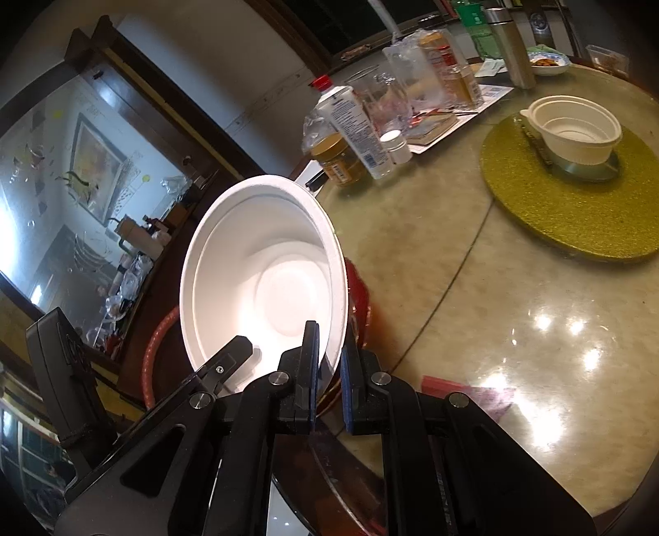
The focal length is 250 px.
| the spot at x=201, y=449 range from camera | 5.1 cm |
| the spot at x=270, y=89 depth value | 130.2 cm |
| deeper of the spot at x=467, y=111 and the spot at x=273, y=191 | the spot at x=467, y=111 |
| foreground pick, the spot at x=400, y=346 vs the spot at x=328, y=250 | the spot at x=328, y=250 |
| the spot at x=220, y=324 distance to camera | 18.8 cm |
